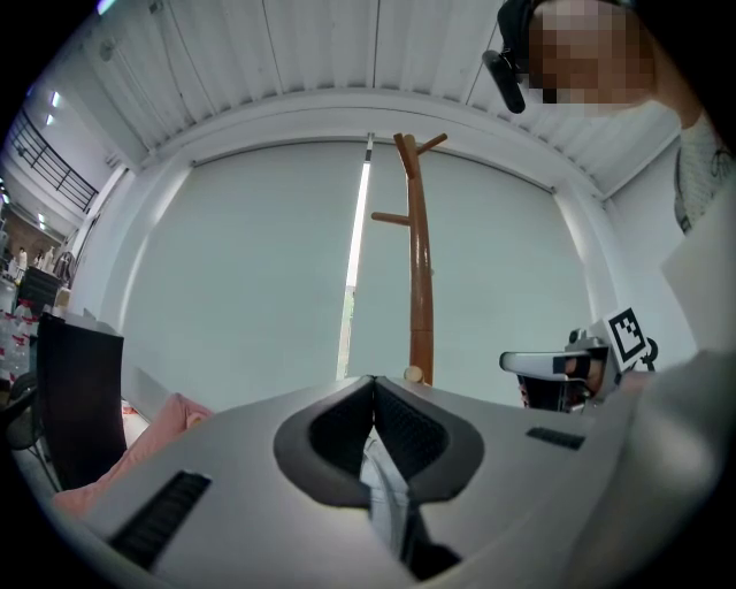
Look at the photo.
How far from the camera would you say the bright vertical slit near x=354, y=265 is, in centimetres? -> I'd say 73.4 centimetres.
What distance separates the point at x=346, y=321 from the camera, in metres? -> Around 0.661 metres.
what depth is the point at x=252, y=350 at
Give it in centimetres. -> It's roughly 61.3 centimetres from the lens.
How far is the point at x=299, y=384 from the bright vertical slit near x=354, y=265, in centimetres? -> Roughly 52.9 centimetres in a straight line.
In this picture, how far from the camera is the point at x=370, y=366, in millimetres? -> Its depth is about 614 millimetres.
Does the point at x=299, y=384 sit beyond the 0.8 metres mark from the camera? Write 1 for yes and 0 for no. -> 0
